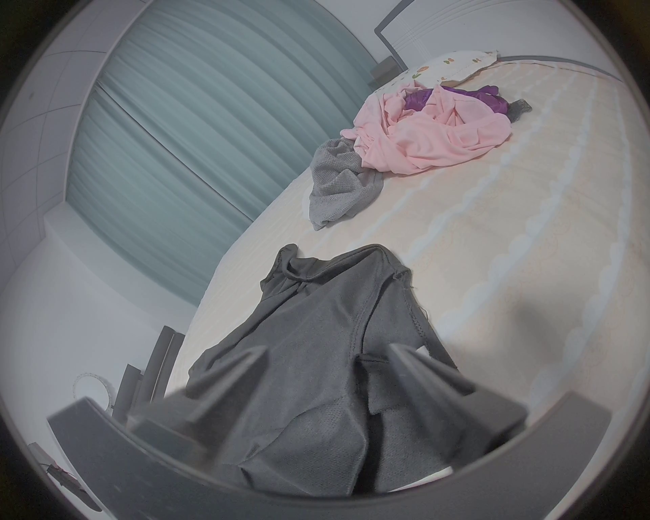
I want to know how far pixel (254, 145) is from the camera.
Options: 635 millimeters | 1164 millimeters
1164 millimeters
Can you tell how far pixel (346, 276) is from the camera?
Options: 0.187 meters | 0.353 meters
0.187 meters
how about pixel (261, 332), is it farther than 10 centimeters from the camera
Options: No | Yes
Yes
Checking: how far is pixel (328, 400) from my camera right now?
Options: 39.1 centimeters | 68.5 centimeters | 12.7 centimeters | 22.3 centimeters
12.7 centimeters
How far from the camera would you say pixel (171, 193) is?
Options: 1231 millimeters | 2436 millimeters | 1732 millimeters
1231 millimeters
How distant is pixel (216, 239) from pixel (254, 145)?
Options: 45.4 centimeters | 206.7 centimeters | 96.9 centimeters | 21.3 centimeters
96.9 centimeters
